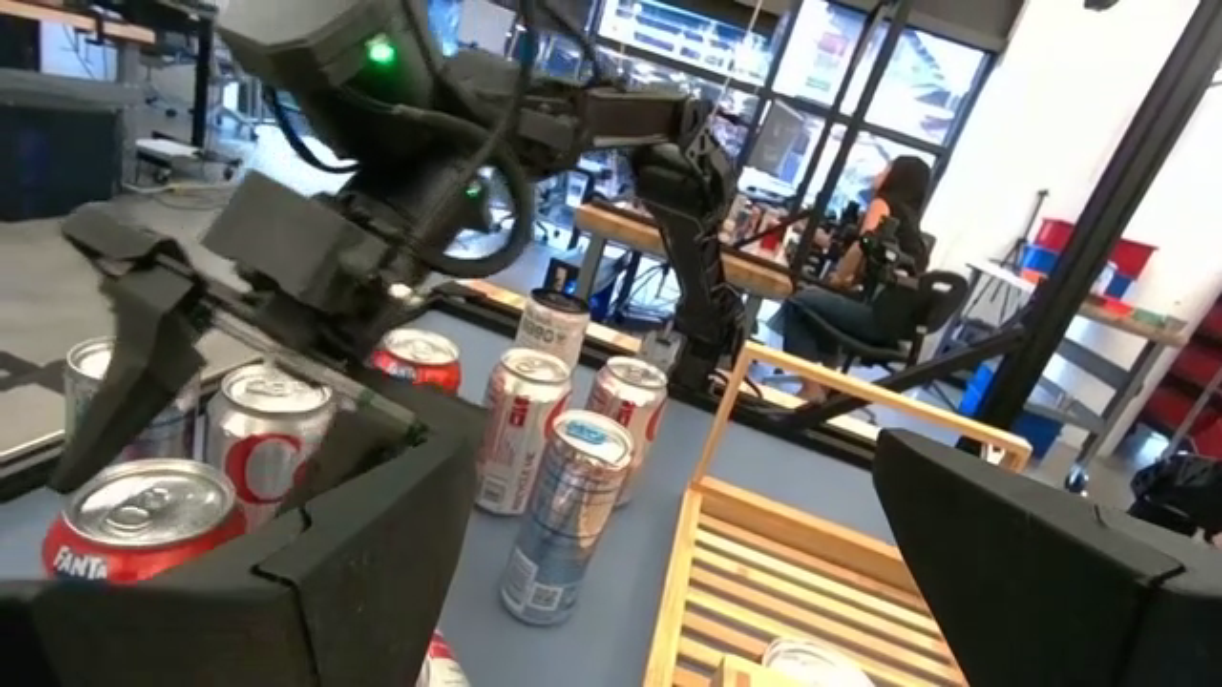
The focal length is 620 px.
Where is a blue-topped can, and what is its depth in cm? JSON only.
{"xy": [587, 455], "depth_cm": 35.9}
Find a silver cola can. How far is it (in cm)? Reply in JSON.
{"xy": [527, 384], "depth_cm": 45.5}
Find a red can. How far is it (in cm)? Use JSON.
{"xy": [149, 516], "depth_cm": 23.3}
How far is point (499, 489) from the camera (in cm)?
47.4
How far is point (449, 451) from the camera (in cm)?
9.6
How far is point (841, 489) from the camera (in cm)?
68.9
